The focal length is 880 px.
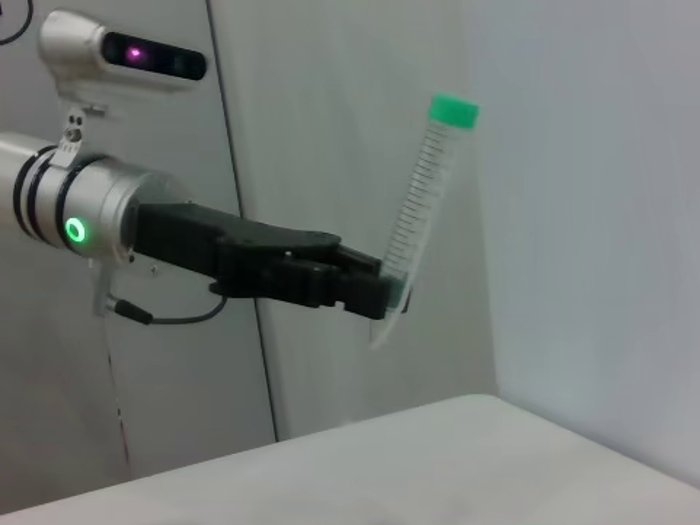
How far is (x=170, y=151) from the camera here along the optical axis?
2.322 metres

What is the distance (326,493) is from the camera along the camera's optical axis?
2.567ft

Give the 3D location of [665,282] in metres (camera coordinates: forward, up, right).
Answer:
(0.719, -0.017, 0.256)

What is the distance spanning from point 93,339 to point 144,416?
0.804 ft

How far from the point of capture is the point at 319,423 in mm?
2037

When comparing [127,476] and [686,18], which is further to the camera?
[127,476]

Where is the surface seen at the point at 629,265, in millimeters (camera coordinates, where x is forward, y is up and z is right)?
(754, -3, 238)

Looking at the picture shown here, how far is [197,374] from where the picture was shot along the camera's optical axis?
236.4cm

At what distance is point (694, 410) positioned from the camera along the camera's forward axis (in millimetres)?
712

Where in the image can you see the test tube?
(414, 217)

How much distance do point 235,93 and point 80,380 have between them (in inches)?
33.43

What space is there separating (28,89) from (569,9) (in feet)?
5.788

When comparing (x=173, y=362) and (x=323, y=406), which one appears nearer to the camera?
(x=323, y=406)

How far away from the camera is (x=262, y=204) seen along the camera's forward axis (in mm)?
2173

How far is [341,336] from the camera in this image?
180.3 cm

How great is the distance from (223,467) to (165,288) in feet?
4.901

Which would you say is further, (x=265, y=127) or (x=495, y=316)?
(x=265, y=127)

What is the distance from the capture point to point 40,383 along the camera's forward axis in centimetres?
229.7
